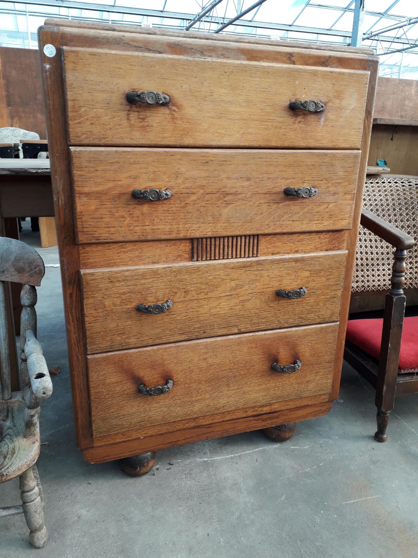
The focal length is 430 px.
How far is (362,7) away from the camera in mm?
5527

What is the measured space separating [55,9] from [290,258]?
12.9 m

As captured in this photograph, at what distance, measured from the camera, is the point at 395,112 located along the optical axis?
921 centimetres

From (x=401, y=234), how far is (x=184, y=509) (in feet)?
3.71

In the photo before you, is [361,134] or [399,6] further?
[399,6]

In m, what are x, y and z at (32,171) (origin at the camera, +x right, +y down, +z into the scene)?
(-0.59, -0.36, 1.43)

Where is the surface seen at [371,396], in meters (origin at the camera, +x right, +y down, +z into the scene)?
(0.74, 0.54, 1.96)

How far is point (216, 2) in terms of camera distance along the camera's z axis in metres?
10.2

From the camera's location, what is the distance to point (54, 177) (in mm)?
1045

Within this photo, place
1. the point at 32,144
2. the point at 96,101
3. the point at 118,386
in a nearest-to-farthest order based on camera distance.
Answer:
the point at 96,101
the point at 118,386
the point at 32,144

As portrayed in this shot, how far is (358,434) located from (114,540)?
0.99m

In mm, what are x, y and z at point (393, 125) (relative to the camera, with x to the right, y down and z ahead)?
(1244, -1036, 2896)

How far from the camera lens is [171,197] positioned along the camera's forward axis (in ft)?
3.72

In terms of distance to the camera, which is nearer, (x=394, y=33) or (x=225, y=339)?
(x=225, y=339)

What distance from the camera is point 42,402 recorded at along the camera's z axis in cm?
189

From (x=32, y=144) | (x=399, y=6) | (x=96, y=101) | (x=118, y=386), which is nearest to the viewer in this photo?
(x=96, y=101)

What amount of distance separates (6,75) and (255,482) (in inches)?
396

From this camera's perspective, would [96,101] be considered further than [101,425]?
No

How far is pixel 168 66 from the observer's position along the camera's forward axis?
40.8 inches

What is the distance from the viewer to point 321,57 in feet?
3.83

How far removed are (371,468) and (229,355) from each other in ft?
2.22

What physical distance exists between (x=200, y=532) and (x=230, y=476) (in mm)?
244

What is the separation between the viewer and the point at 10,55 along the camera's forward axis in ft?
29.2
